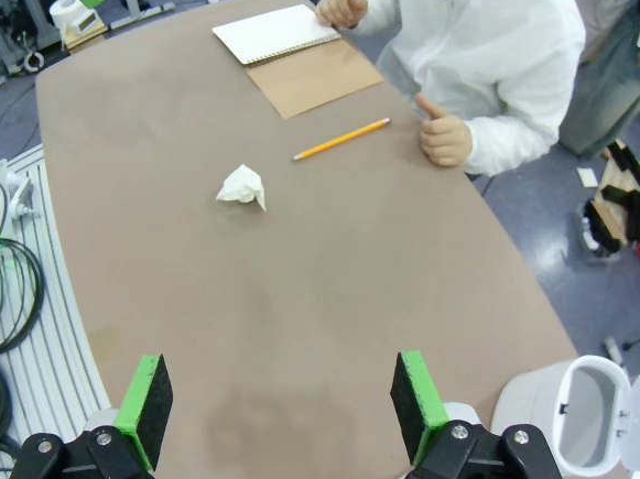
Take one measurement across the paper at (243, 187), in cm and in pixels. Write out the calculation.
Actual size ≈ 4.5 cm
Edge pixels: (241, 201), (248, 168)
Size in pixels = √((248 - 241)² + (201 - 168)²) = 34 px
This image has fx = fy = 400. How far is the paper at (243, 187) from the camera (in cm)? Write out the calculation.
Distance from the camera = focal length × actual size / size in pixels = 400 × 4.5 / 34 = 52.9 cm
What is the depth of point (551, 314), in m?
0.500
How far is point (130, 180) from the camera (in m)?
0.552
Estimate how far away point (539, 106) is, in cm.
54.3
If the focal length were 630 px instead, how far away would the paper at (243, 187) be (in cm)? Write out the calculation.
Distance from the camera = focal length × actual size / size in pixels = 630 × 4.5 / 34 = 83.4 cm
